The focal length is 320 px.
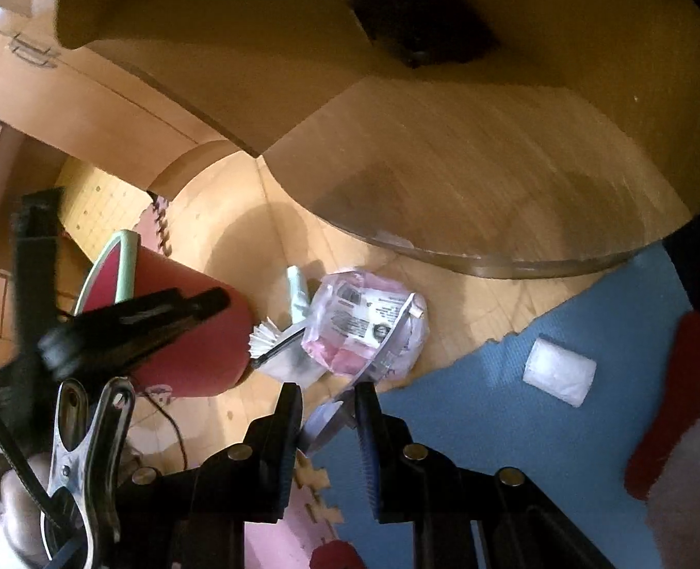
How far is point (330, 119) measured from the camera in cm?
38.0

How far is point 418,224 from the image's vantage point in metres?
0.278

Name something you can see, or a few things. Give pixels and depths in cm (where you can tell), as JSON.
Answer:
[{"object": "crinkled pink-and-white plastic wrapper", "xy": [361, 320], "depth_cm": 35.4}, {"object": "blue foam mat", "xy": [510, 428], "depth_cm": 27.8}, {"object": "clear plastic strip", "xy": [330, 418]}, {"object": "round wooden table", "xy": [485, 196], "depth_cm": 25.5}, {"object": "white wad", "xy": [559, 377], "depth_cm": 25.6}]

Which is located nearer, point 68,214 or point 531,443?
point 531,443

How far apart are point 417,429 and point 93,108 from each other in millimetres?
819

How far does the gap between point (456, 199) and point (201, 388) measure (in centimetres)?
40.8

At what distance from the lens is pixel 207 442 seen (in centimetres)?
48.5

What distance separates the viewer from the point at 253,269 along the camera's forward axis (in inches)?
21.29

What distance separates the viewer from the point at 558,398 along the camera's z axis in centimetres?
26.2

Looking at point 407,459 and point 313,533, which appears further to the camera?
point 313,533

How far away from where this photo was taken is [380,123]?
0.337 metres

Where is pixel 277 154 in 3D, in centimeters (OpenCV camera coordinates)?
(-9.8, -18.4, 41.1)

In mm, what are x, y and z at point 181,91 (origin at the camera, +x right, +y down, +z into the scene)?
(-203, -247, 301)

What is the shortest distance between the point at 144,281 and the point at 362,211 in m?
0.251

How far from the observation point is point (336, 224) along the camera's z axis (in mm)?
325

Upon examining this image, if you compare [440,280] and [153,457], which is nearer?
[440,280]

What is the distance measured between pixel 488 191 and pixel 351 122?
0.655ft

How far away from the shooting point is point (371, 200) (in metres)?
0.311
